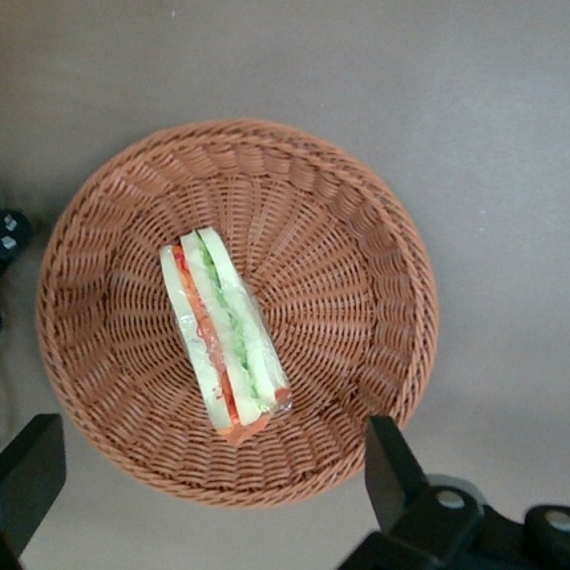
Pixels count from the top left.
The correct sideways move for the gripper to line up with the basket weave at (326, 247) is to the right.
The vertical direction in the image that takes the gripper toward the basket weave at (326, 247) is up.
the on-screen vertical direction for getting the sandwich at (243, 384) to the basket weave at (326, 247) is up
